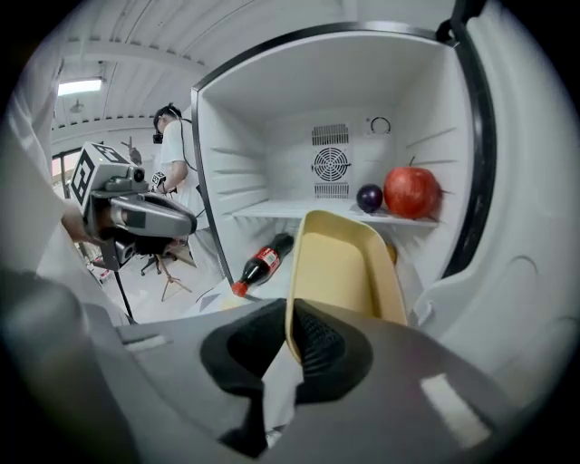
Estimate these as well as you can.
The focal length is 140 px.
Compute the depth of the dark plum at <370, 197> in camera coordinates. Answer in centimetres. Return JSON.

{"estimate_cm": 18.2}

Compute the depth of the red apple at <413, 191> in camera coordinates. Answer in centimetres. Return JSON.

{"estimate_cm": 13.4}

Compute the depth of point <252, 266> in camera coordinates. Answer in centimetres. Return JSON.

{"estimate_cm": 28.2}

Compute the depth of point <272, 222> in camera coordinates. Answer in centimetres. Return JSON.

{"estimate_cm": 41.1}

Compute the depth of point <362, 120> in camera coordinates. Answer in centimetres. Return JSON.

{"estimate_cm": 24.5}

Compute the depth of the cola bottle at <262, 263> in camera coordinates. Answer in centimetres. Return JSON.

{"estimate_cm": 29.2}

